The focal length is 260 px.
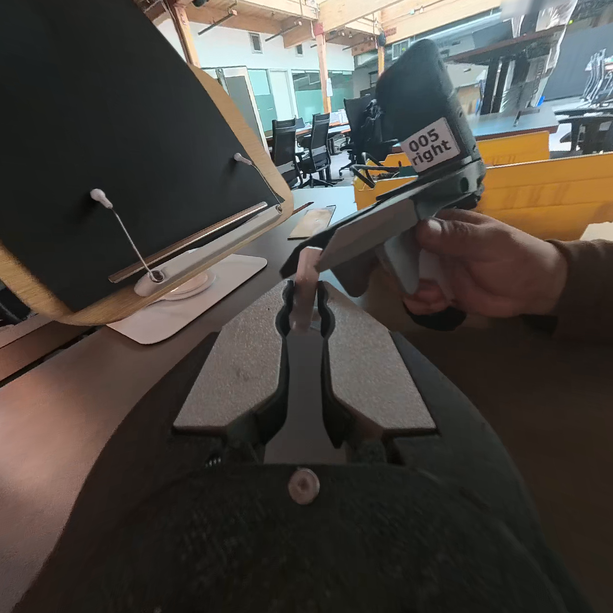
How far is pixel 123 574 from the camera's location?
4.0 centimetres

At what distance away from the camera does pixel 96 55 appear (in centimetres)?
27.1

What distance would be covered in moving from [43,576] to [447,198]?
0.195 m

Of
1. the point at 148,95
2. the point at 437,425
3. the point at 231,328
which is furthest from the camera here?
the point at 148,95

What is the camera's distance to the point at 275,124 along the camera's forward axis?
238.0 cm

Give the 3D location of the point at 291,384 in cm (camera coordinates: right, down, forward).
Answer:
(-1.3, 6.7, 22.3)

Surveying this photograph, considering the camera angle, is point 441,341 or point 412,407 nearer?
point 412,407

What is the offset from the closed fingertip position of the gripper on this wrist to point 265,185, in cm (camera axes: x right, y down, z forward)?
(-5.9, -15.9, 21.8)

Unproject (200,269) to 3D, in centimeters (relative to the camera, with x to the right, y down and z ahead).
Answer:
(-11.4, -3.9, 27.6)

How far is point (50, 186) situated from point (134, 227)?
0.062m

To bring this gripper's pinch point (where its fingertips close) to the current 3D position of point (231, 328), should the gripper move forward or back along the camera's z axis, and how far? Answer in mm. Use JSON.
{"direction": "back", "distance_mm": 55}

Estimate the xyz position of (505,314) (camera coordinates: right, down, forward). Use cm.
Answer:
(16.0, 0.6, 20.6)

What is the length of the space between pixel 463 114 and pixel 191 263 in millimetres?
260

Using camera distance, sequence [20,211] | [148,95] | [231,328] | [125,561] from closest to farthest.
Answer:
[125,561] < [231,328] < [20,211] < [148,95]

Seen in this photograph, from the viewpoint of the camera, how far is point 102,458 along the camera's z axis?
0.189ft

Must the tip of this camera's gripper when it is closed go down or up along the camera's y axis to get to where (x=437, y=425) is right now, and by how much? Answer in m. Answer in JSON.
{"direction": "down", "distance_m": 0.044}

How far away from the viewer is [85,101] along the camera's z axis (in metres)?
0.249

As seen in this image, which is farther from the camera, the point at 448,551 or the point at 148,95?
the point at 148,95

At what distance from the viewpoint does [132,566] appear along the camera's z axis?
41 millimetres

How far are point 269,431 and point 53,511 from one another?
0.212 meters

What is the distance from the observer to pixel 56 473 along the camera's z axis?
7.63 inches

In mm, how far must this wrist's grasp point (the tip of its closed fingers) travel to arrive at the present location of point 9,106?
289

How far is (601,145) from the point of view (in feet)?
5.136

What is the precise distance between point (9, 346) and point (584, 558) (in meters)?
0.597

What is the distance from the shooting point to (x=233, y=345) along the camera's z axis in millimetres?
89

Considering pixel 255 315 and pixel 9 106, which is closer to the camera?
pixel 255 315

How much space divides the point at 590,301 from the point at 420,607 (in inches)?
10.01
